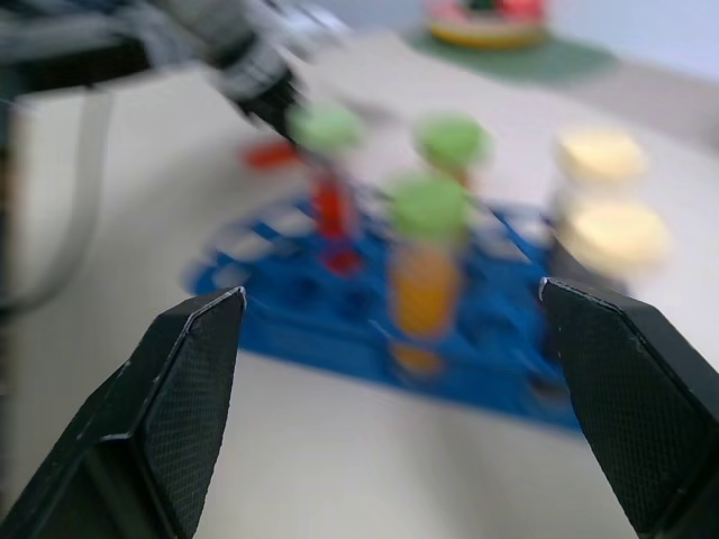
Measured from the camera, the closer of pixel column 449, row 416 and pixel column 165, row 518 is pixel column 165, row 518.
Between pixel column 635, row 442 and pixel column 497, row 307, the one closer to the camera is pixel column 635, row 442.
Measured point to point, pixel column 497, row 307 and pixel column 165, row 518 are 194 mm apart.
The depth of pixel column 182, row 451 is 66 mm.
